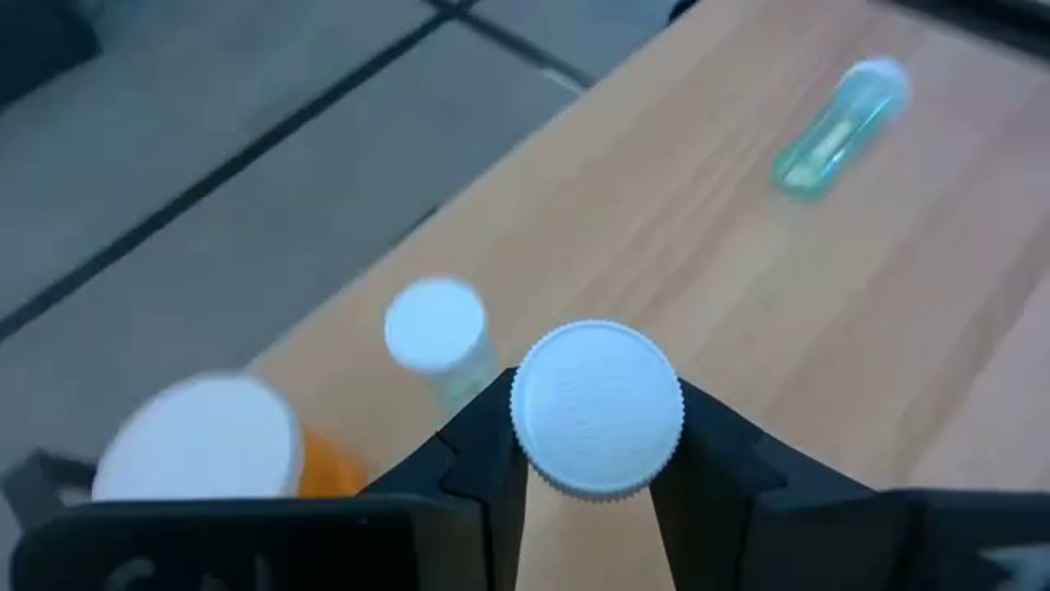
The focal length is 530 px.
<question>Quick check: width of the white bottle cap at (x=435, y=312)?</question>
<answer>My estimate is 2.6 cm.</answer>
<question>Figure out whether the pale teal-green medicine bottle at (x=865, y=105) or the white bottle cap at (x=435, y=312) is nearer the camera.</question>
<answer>The white bottle cap, by the look of it.</answer>
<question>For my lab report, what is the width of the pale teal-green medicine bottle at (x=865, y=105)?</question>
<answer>Roughly 2.5 cm.</answer>
